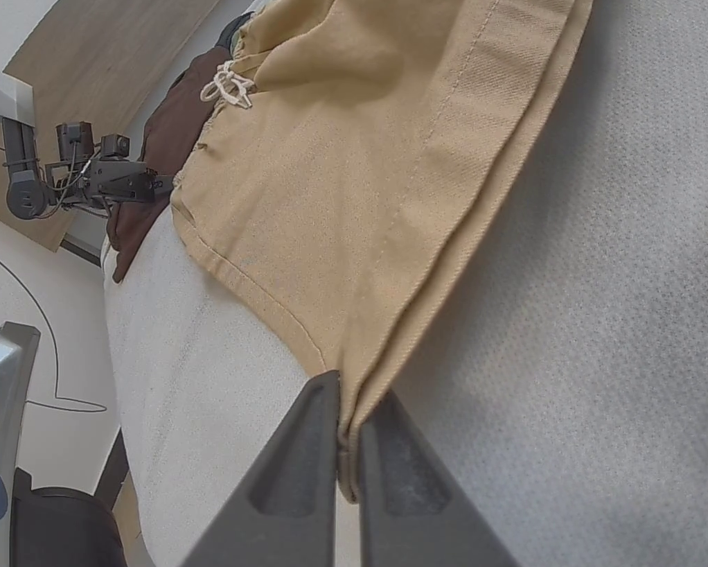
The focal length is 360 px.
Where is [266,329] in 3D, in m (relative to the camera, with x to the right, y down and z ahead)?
(-0.042, 0.023, 0.176)

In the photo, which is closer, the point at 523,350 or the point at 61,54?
the point at 523,350

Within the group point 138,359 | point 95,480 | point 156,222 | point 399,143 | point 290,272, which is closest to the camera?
point 399,143

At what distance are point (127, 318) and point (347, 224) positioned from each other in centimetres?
36.0

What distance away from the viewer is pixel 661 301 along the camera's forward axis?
0.227 ft

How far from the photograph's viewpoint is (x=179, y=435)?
20.4 centimetres

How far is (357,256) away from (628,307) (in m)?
0.094

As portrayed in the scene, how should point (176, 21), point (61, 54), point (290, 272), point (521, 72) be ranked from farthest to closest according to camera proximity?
point (176, 21), point (61, 54), point (290, 272), point (521, 72)

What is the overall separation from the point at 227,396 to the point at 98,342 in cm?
109.1

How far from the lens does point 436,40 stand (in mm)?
123

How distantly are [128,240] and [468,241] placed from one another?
589 millimetres

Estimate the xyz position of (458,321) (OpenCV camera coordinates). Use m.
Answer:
(0.031, 0.012, 0.108)

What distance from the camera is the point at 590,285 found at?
0.083 meters

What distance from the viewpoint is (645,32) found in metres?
0.081

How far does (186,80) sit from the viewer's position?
0.524 metres

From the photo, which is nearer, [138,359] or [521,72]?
[521,72]

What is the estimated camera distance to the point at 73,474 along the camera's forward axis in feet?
3.348

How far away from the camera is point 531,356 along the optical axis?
0.293 feet

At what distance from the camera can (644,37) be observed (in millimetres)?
81

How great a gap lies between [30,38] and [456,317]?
3.948 feet

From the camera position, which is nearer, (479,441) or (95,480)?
(479,441)

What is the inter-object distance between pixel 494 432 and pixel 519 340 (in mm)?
24

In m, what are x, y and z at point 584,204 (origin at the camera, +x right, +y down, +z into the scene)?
(0.065, -0.019, 0.089)
